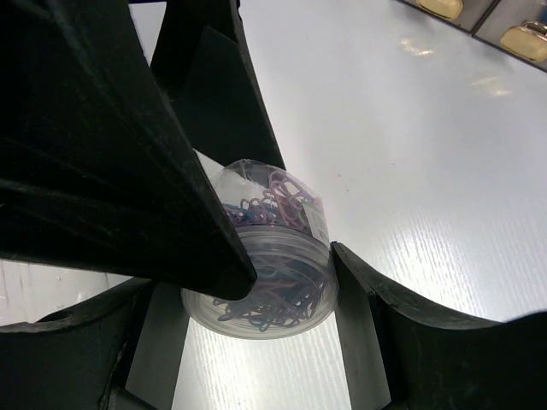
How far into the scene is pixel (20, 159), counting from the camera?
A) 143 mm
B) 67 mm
B

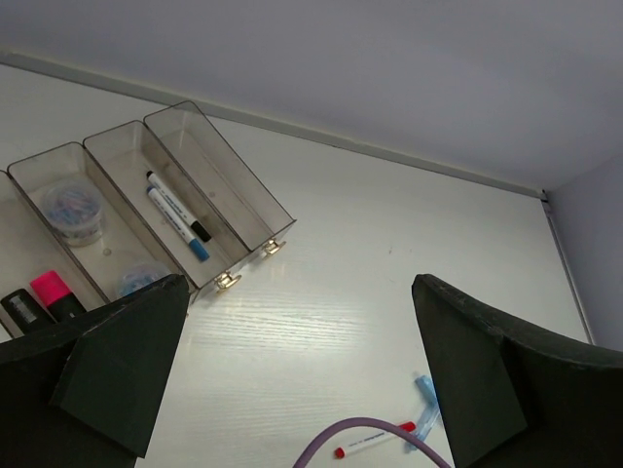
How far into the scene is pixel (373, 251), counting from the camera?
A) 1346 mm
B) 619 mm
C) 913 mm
B

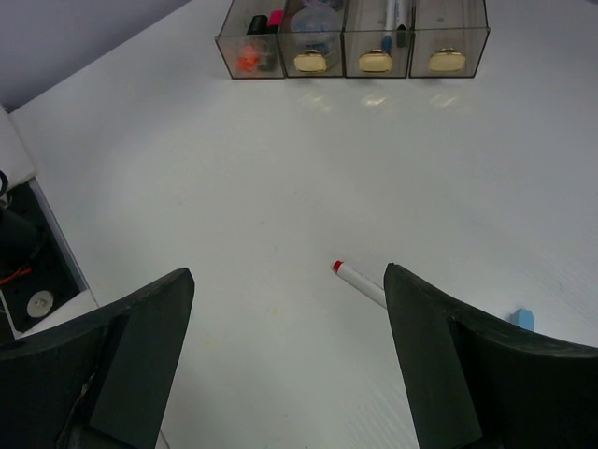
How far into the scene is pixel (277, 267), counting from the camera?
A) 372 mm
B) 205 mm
A

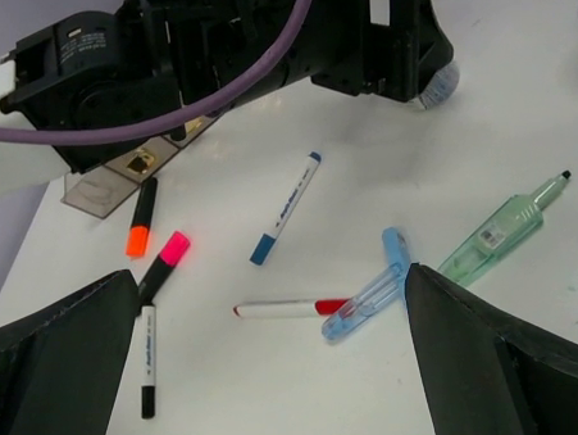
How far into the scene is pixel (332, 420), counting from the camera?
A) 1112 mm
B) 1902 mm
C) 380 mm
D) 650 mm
C

